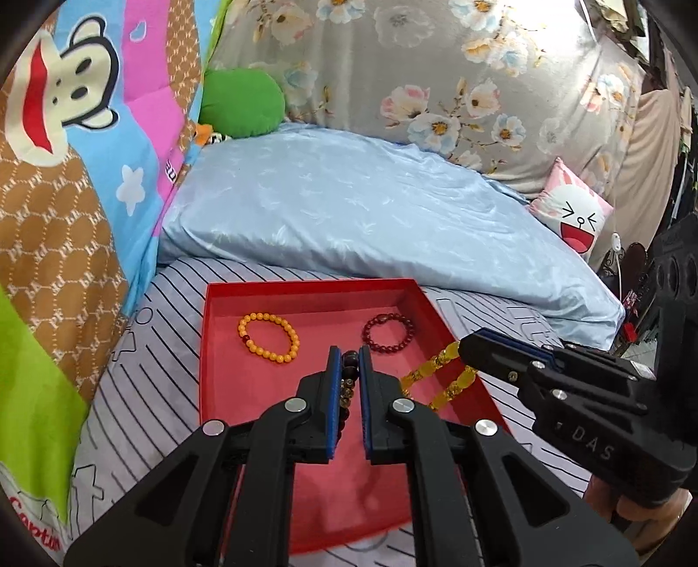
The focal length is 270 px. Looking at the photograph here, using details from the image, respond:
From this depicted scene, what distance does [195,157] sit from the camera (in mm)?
492

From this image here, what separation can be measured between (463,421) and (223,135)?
88.9 centimetres

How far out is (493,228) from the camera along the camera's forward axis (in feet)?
2.008

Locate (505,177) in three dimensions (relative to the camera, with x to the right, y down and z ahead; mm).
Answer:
(734, -499, 1034)

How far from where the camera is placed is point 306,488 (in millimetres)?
164

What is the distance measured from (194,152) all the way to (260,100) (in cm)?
38.1

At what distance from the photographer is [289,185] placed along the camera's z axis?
0.482 meters

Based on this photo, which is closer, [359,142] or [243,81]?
[243,81]

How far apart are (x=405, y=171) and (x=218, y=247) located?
25.22 inches

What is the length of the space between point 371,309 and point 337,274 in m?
0.075

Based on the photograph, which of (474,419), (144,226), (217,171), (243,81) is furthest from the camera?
(243,81)

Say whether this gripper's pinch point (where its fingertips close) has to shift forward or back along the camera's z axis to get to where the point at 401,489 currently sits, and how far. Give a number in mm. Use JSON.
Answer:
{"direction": "forward", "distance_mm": 45}

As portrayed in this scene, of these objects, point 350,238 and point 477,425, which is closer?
point 477,425

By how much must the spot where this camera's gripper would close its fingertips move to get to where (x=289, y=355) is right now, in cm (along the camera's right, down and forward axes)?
(-5.8, 3.6, 12.4)

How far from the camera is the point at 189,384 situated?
0.669 feet

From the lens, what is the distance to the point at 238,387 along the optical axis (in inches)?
8.57

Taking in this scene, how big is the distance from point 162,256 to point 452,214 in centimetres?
59.7

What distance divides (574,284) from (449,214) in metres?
0.402

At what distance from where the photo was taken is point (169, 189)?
33.6 cm

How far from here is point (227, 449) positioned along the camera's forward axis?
0.062m

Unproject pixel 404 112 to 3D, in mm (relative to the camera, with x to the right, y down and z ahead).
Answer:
(219, -676, 889)

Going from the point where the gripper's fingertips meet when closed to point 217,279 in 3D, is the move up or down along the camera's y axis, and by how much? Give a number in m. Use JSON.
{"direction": "up", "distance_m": 0.040}

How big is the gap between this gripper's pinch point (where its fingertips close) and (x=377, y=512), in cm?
15.3

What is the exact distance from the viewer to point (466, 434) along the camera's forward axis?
6.9cm

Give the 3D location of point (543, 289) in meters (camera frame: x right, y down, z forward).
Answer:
(0.406, 0.012, 0.454)

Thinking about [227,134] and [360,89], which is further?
[360,89]

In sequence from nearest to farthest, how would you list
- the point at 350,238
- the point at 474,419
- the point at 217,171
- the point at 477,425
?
the point at 477,425 < the point at 474,419 < the point at 350,238 < the point at 217,171
